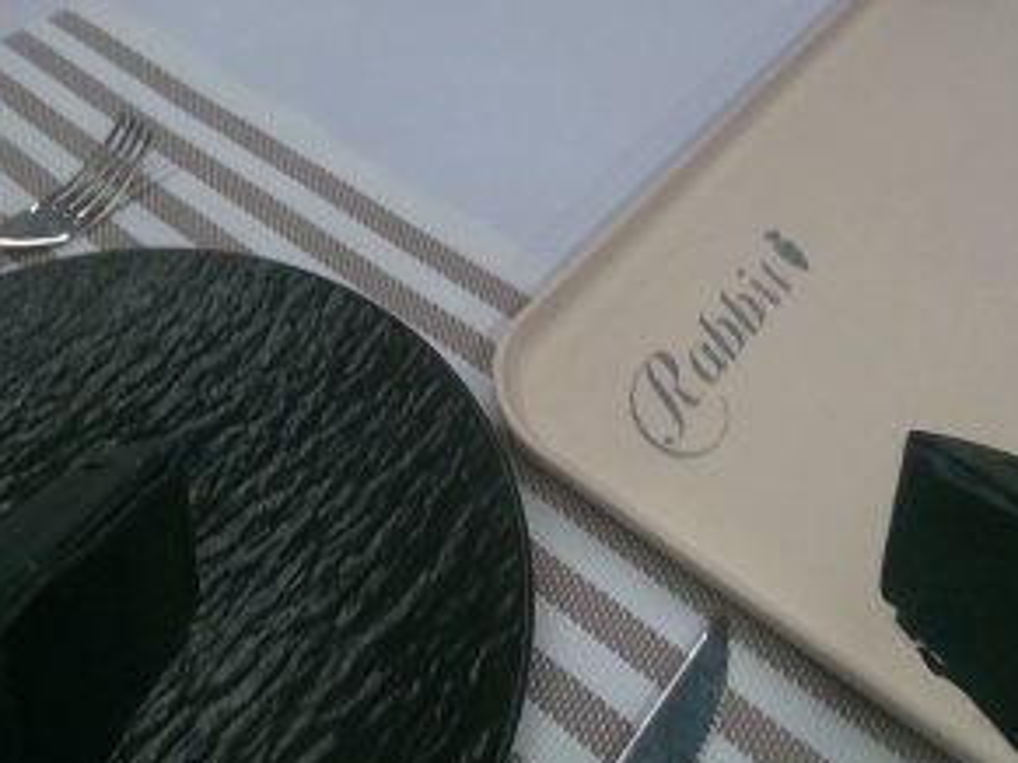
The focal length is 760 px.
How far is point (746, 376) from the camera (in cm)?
23.2
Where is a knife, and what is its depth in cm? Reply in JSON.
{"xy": [701, 687], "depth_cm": 18.4}
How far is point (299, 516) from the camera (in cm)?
19.6
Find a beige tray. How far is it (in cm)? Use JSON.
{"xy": [925, 218], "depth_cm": 27.2}
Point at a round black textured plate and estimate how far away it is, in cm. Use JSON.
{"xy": [320, 726], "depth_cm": 16.7}
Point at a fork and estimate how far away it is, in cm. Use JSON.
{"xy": [110, 180], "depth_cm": 27.9}
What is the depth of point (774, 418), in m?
0.224
